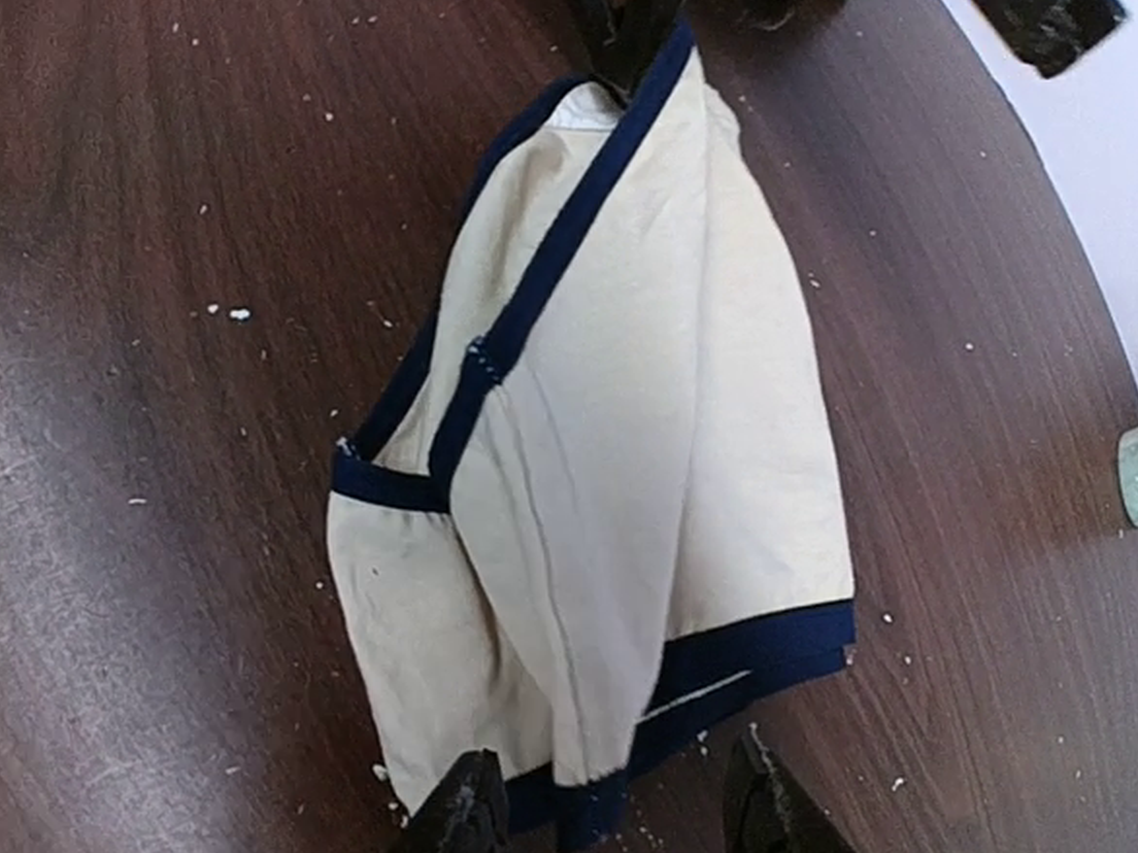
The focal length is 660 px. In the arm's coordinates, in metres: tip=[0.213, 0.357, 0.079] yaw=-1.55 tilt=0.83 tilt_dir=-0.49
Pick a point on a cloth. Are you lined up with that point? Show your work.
Cloth: at (587, 539)
Spot straight below the gripper: (504, 728)
Error right in the image ≈ 0.009 m
Error up in the image ≈ 0.042 m
Image right, in the arm's axes = (cos(yaw), sin(yaw)) = (cos(-1.55), sin(-1.55)) = (0.021, -1.000)
Image up, in the arm's axes = (-sin(yaw), cos(yaw)) = (1.000, 0.021)
Move = error right * image right + error up * image up = 0.009 * (0.021, -1.000) + 0.042 * (1.000, 0.021) = (0.042, -0.008) m
Goal = tip + move = (0.213, 0.357) + (0.042, -0.008) = (0.255, 0.349) m
Length of the move = sqrt(0.042^2 + (-0.008)^2) = 0.043 m
Lined up (within 0.02 m)? 0.043 >= 0.02, so no
